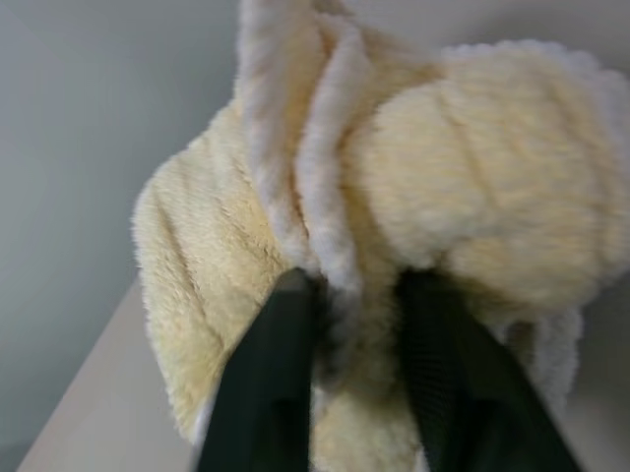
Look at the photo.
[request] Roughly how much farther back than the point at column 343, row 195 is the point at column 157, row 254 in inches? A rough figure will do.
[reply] About 2 in
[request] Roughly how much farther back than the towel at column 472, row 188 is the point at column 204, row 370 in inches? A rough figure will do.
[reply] About 2 in
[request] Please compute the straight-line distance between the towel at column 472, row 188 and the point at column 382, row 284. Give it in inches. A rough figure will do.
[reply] About 1 in
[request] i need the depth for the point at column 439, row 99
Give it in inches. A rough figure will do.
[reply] About 3 in
